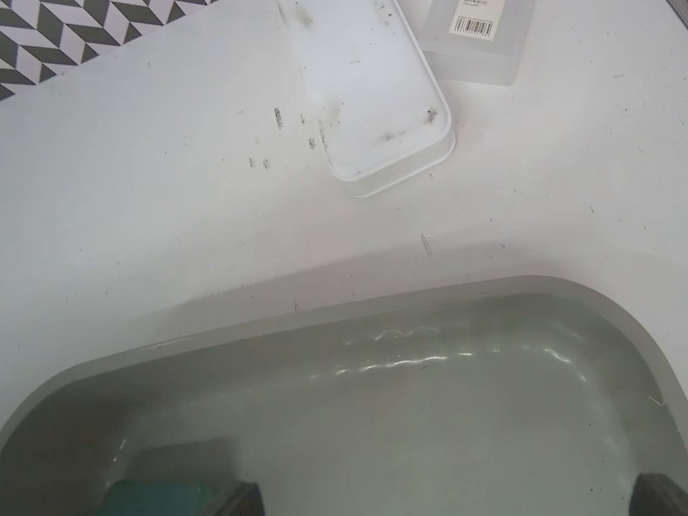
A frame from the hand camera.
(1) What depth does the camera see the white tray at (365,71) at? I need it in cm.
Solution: 28.5 centimeters
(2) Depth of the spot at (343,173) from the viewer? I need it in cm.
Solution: 26.2 centimeters
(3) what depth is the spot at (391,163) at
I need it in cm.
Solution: 26.2 centimeters
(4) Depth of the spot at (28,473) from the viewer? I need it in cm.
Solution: 24.5 centimeters
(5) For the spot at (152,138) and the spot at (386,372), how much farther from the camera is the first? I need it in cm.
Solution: 13.9 centimeters
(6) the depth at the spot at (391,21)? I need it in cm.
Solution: 29.5 centimeters
